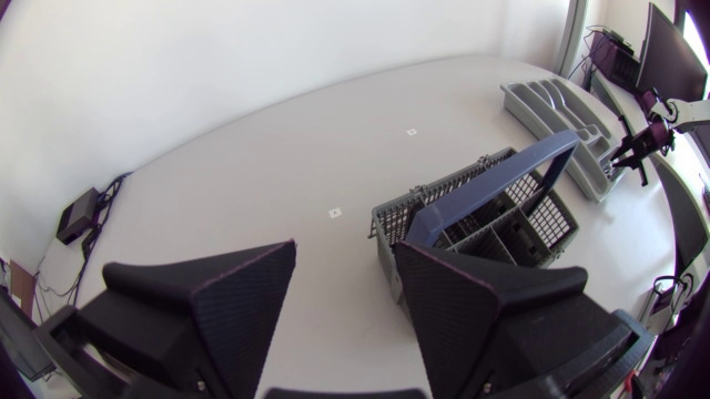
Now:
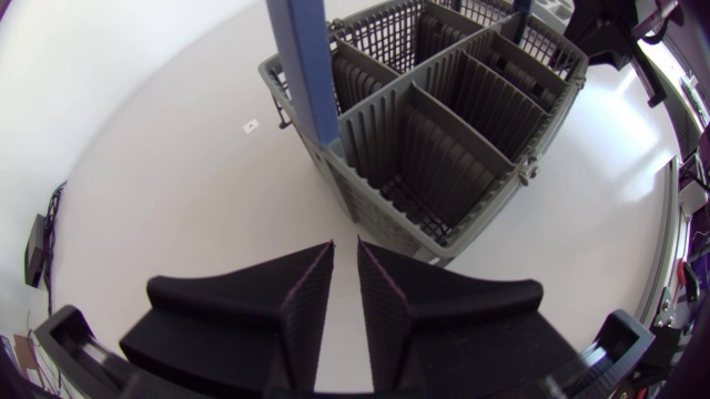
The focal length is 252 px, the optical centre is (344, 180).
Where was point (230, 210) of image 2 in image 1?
[311, 272]
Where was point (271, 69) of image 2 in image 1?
[378, 213]
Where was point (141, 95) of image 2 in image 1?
[229, 133]
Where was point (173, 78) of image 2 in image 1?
[265, 132]
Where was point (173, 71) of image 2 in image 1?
[265, 124]
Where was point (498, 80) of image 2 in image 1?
[503, 250]
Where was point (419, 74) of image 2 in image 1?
[459, 245]
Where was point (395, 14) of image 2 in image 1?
[459, 180]
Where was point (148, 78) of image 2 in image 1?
[237, 117]
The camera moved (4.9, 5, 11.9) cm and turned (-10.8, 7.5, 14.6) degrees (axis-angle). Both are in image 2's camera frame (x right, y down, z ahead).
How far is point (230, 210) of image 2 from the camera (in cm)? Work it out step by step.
Same point in image 1: (311, 272)
Lens distortion: too large to triangulate
Depth ≈ 23.5 cm
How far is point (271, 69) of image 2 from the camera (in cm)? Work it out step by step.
Same point in image 1: (378, 213)
Lens distortion: too large to triangulate
Depth ≈ 14.3 cm
